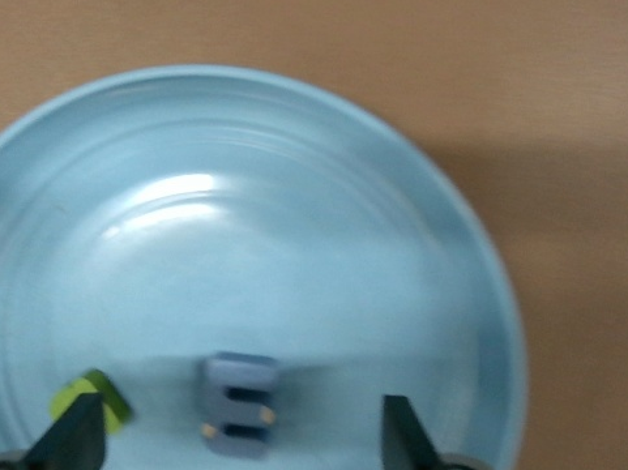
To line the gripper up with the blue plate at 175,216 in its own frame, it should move 24 millimeters to the left and 68 millimeters up.
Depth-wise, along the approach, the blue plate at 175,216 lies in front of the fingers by 17 millimeters.
